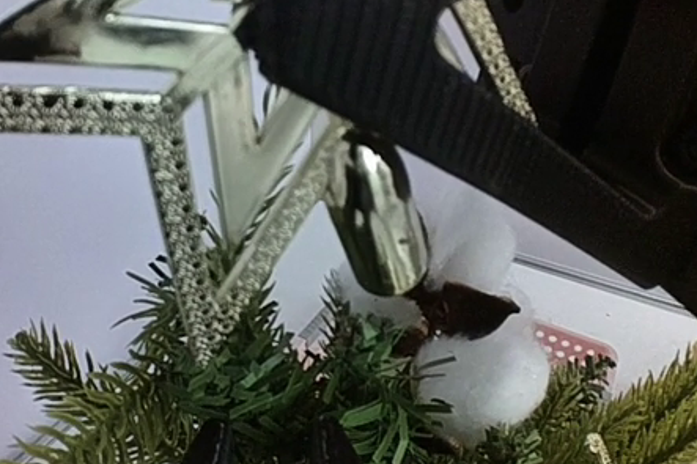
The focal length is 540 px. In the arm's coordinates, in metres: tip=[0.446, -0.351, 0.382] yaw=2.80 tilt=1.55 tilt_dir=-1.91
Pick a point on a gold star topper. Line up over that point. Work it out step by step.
Gold star topper: at (77, 24)
Going straight down, the gripper lands at: (273, 440)
Offset right in the picture ≈ -0.022 m
Offset up in the picture ≈ 0.001 m
Picture right, in the arm's axes = (cos(yaw), sin(yaw)) = (cos(2.80), sin(2.80)) = (-0.942, 0.335)
Picture up, in the arm's axes = (-sin(yaw), cos(yaw)) = (-0.335, -0.942)
Move = offset right × picture right + offset up × picture up = -0.022 × (-0.942, 0.335) + 0.001 × (-0.335, -0.942) = (0.020, -0.008) m
Goal = tip + move = (0.446, -0.351) + (0.020, -0.008) = (0.466, -0.359) m
Length of the move = √(0.020² + (-0.008)²) = 0.022 m
Lined up already (within 0.02 m)? 0.022 ≥ 0.02, so no
